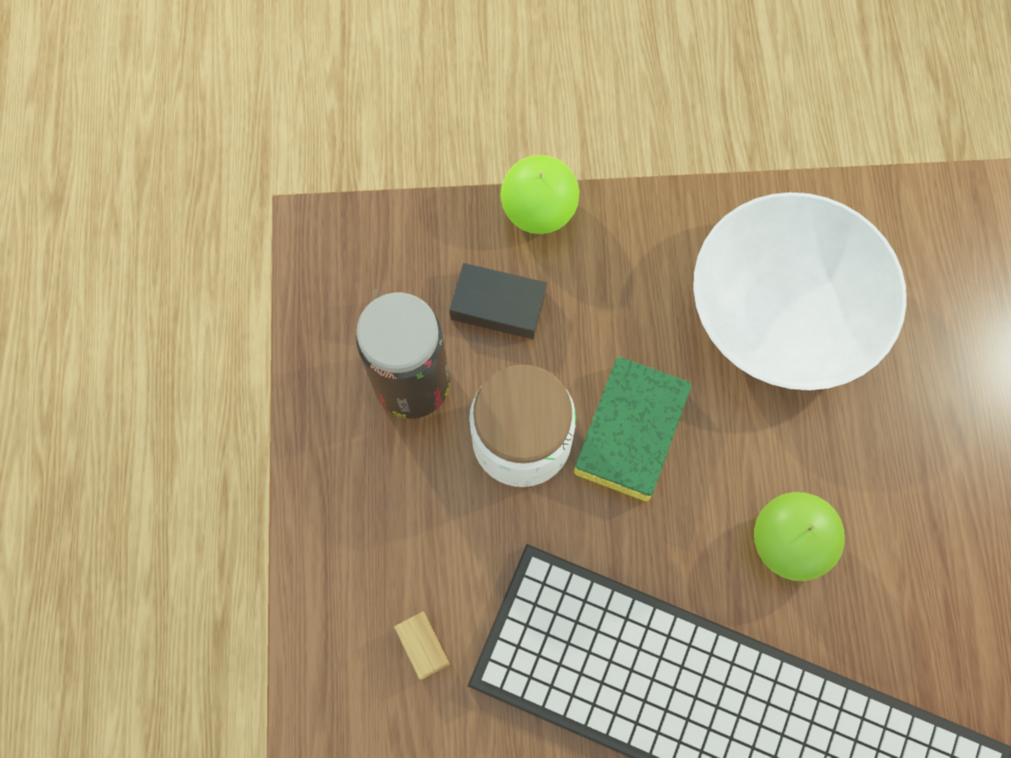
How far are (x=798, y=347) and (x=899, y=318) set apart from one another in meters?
0.093

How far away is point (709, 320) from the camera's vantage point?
1.021 metres

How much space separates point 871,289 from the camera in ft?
3.401

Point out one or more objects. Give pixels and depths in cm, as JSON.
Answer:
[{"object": "sponge", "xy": [633, 429], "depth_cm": 99.4}, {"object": "block", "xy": [498, 301], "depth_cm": 103.5}]

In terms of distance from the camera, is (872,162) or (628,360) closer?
(628,360)

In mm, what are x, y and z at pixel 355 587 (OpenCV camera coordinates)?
(-130, 182, 984)

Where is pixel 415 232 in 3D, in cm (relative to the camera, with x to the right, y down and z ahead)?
(-8.6, -14.0, 108.4)

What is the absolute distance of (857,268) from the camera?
1.046 m

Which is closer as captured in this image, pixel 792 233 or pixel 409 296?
pixel 409 296

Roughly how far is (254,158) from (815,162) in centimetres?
94.5

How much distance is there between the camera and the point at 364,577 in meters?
0.986

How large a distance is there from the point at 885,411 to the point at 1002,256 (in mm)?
198

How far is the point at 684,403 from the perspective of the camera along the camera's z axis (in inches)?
39.39

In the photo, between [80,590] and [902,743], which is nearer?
[902,743]

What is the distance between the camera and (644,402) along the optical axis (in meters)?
1.001

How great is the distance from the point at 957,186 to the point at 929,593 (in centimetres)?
39.6

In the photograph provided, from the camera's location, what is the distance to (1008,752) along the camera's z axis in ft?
3.041

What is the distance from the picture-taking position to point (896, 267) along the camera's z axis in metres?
1.011
